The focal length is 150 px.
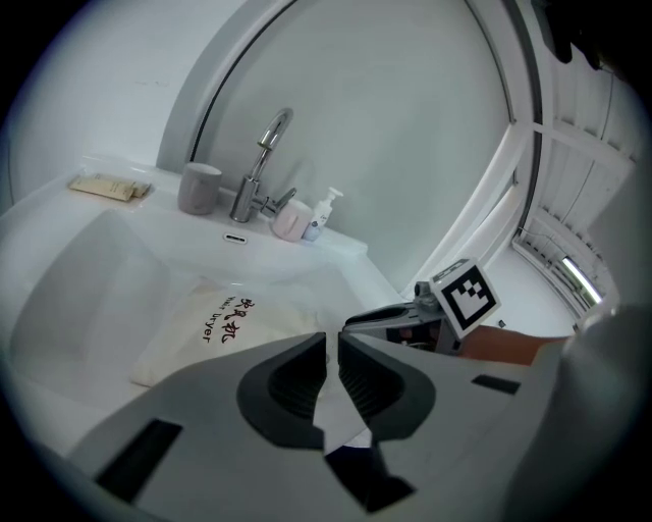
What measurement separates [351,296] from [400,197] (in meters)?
0.639

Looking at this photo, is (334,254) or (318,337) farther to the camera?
(334,254)

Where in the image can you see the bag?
[219, 327]

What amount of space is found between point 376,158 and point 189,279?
0.762m

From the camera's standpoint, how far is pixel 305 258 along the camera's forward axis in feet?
1.438

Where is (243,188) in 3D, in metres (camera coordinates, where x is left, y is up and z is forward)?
(0.193, 0.160, 0.302)

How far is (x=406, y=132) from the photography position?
1.736ft

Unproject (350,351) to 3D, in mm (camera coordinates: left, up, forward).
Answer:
(-13, -57, 87)

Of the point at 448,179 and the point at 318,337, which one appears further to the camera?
the point at 448,179

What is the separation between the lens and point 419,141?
57.5cm

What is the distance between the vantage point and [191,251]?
0.281m

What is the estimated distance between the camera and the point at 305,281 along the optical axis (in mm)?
471

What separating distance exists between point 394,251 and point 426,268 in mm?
512

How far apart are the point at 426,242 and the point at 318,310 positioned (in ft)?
3.671

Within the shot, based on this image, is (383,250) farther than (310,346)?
Yes

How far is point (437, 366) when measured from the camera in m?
0.053

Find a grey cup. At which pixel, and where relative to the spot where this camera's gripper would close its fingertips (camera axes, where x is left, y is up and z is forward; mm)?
(201, 189), offset (260, 191, 124)

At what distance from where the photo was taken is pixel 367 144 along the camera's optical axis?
51.9 cm

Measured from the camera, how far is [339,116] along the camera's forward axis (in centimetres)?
42.3
